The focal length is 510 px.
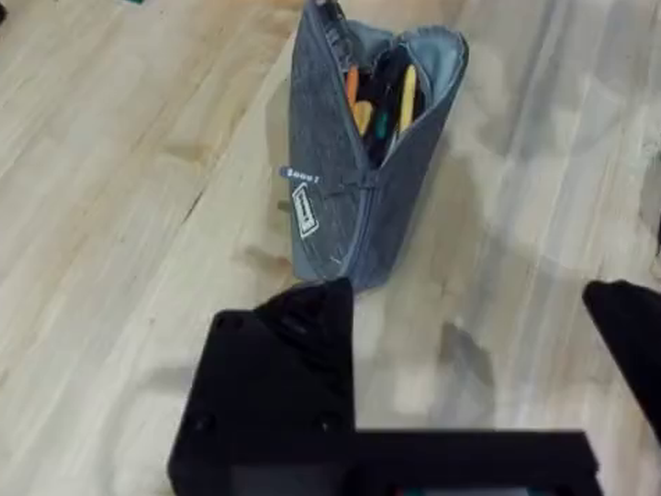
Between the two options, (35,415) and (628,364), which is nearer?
(628,364)

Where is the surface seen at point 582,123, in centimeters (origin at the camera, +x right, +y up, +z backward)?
(24.2, 11.9, -47.6)

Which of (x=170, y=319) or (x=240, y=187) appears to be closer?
(x=170, y=319)

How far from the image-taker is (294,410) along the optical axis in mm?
128

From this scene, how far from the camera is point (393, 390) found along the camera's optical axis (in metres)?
0.378

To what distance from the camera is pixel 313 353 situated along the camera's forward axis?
0.498ft

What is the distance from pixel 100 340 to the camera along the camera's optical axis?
0.370 meters

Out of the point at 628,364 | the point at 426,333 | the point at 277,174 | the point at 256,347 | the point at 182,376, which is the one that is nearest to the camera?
the point at 256,347

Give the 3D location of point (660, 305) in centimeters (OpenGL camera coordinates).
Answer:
(11.4, -2.0, -16.9)

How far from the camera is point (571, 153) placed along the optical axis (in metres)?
0.463

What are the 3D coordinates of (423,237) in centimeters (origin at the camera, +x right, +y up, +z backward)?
(7.8, 0.9, -42.1)

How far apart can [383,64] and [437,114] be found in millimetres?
99

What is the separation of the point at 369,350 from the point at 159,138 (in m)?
0.242

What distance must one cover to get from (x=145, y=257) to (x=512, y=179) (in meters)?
0.316

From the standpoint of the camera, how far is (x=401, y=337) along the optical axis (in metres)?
0.392

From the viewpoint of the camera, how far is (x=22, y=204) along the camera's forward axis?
15.54 inches

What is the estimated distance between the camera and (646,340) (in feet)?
0.537

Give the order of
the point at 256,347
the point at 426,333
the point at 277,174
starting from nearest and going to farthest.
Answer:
the point at 256,347
the point at 426,333
the point at 277,174

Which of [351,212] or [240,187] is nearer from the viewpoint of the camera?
[351,212]

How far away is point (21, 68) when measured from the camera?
430mm

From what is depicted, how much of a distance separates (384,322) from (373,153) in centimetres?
13.1

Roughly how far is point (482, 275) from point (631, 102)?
251 millimetres

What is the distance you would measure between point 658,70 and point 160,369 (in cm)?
55.1
